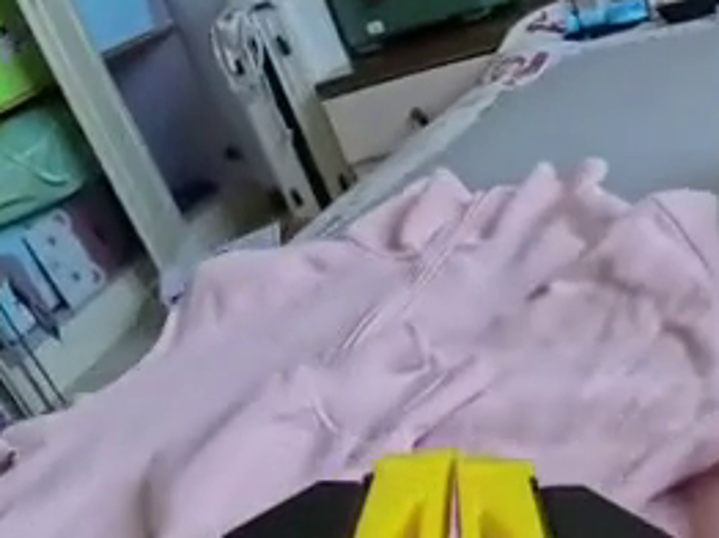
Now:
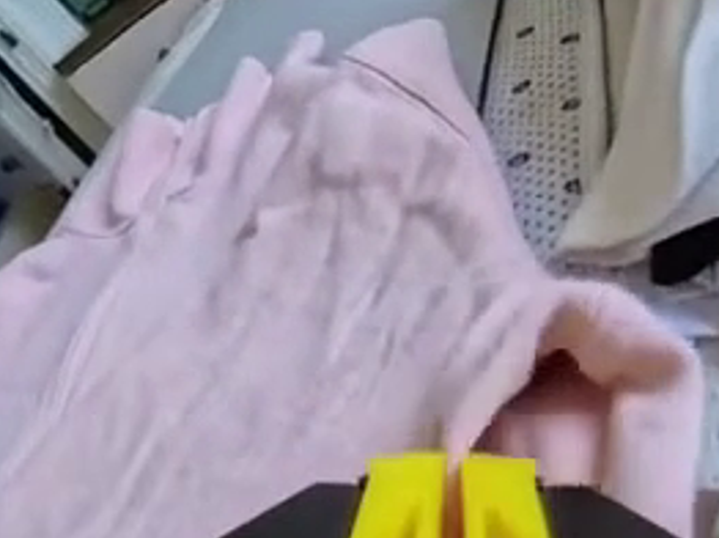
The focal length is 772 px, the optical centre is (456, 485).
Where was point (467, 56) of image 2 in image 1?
out of view
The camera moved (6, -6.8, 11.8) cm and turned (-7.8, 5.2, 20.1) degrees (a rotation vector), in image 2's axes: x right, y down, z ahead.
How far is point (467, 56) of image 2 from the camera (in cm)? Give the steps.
Match in image 1: out of view, so can't triangulate
Depth ≈ 44.9 cm
